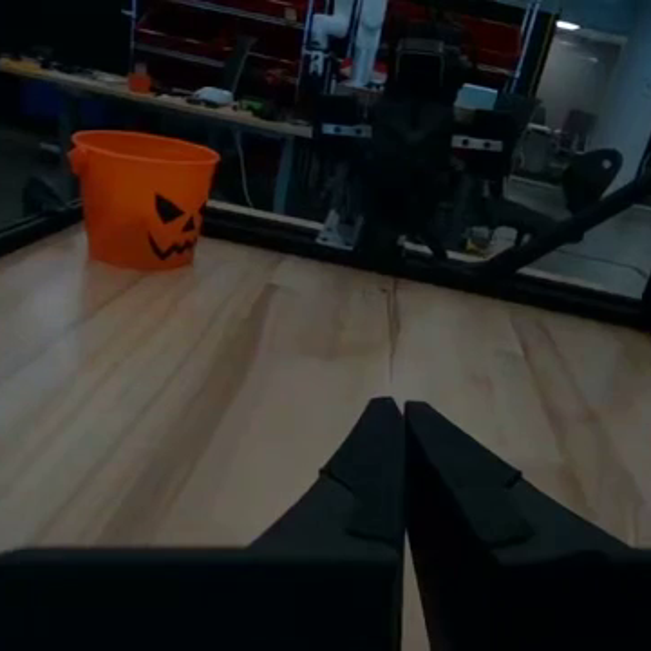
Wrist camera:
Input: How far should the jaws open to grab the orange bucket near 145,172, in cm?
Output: Approx. 11.5 centimeters
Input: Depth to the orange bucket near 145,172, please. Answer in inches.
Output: Approx. 21.8 inches
